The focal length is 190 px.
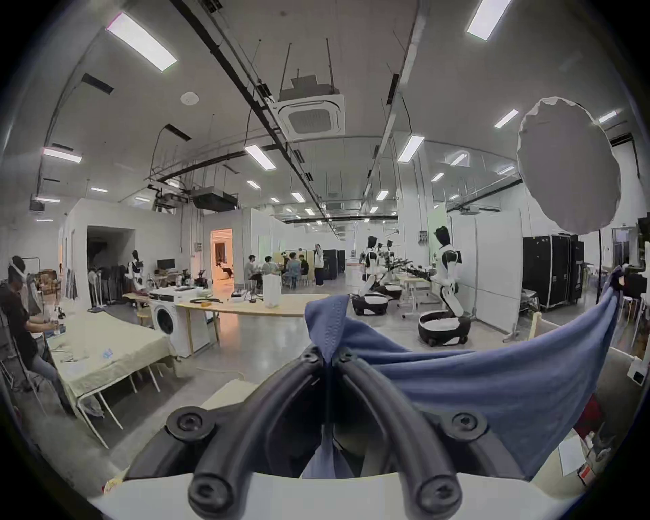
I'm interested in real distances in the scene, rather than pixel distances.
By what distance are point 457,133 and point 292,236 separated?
25.154ft

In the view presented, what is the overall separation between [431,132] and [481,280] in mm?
5232

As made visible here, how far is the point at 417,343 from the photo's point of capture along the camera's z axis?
2314 mm

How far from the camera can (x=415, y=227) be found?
17.686ft

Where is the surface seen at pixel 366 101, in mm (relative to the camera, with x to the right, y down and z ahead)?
(1079, -4200, 3871)

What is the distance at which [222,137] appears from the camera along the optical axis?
191.60 inches

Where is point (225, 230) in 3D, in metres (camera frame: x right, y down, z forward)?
(-3.950, -1.189, 6.905)

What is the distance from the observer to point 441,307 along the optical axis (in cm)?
366.8

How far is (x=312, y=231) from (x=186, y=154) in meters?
6.21

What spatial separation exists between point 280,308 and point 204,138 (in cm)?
643.3

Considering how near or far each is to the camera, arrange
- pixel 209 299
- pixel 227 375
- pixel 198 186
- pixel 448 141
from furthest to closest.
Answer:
pixel 198 186
pixel 448 141
pixel 209 299
pixel 227 375

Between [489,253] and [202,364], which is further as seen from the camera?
[489,253]

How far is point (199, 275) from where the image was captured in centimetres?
332.4

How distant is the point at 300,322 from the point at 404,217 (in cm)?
428.0

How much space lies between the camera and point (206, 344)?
2.26 m

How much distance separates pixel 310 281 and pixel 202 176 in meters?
6.20

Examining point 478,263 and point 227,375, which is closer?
point 227,375

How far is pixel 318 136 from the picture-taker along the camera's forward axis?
2884 millimetres

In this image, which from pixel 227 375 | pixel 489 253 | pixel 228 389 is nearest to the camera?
pixel 228 389

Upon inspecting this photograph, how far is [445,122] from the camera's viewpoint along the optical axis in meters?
4.10

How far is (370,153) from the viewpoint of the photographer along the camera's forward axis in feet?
21.12

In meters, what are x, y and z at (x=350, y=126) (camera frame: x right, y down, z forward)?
(0.794, -4.197, 5.075)

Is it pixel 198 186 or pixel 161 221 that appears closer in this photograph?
pixel 161 221
